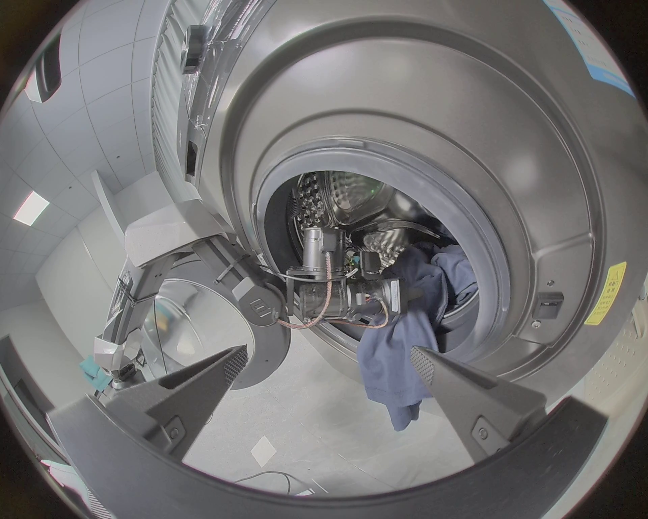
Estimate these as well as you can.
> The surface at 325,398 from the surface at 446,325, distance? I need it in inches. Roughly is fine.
21 inches
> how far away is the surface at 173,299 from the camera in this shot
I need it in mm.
297 millimetres
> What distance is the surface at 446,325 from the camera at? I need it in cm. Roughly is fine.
22 centimetres
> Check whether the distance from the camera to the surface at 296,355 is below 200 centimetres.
Yes
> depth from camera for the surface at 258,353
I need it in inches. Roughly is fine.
15 inches
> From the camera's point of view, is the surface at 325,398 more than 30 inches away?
No
